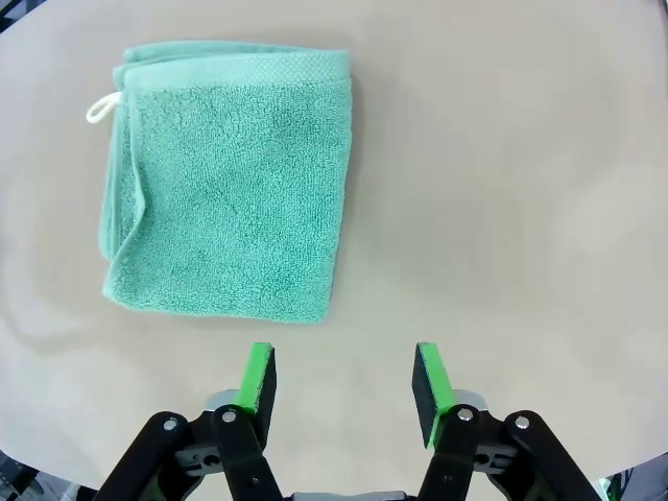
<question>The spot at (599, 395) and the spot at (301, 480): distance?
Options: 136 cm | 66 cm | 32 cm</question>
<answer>32 cm</answer>
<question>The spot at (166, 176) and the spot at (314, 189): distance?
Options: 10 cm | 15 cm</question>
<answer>10 cm</answer>
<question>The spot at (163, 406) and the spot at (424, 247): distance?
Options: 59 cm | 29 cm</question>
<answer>29 cm</answer>
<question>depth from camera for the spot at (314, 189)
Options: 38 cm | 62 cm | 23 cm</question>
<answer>23 cm</answer>
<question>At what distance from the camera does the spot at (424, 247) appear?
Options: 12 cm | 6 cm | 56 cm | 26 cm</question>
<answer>26 cm</answer>
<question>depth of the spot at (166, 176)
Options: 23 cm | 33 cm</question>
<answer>23 cm</answer>
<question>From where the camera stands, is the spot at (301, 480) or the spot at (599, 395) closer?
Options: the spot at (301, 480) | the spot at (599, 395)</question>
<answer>the spot at (599, 395)</answer>
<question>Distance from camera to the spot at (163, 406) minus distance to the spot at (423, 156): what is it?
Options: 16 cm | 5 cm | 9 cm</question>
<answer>9 cm</answer>
